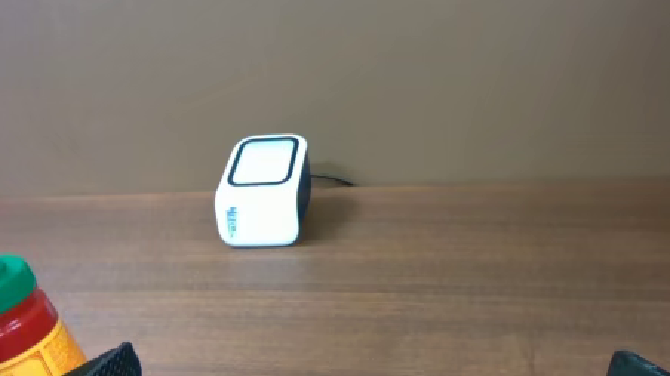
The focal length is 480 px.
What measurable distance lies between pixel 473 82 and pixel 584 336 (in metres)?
0.322

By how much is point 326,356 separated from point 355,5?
1.260 feet

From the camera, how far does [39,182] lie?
2.405 ft

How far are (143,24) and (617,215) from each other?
1.941 ft

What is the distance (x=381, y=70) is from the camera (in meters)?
0.573

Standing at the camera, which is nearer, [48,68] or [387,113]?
[387,113]

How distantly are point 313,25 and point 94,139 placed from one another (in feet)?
1.147

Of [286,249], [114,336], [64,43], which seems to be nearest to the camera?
[114,336]

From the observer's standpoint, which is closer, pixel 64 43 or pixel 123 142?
pixel 64 43

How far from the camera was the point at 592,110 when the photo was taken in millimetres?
547

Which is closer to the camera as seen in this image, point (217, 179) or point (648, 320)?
point (648, 320)

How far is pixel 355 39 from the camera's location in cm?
56.4

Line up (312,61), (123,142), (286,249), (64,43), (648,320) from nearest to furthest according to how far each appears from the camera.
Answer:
(648,320) → (286,249) → (312,61) → (64,43) → (123,142)

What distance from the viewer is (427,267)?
17.75 inches

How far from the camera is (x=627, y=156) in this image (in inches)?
22.09

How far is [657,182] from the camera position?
0.548 m

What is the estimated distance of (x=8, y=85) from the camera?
67.2 cm

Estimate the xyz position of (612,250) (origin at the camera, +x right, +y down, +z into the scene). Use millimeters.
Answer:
(265, 60, 436)

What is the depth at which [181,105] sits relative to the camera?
2.098 ft

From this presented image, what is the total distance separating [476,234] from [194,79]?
0.394 m

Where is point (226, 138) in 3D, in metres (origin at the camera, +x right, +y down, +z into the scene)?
(-0.142, -0.065, 0.648)

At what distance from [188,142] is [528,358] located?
50.3 cm

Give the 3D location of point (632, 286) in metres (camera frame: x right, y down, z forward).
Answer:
(0.252, 0.084, 0.386)
